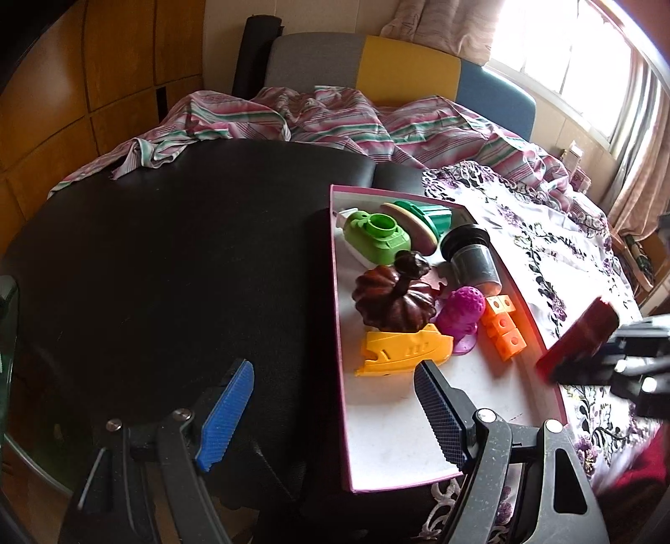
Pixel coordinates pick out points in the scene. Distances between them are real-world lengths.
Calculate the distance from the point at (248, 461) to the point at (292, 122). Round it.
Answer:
29 inches
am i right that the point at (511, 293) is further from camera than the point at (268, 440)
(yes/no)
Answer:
Yes
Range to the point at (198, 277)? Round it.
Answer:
9 inches
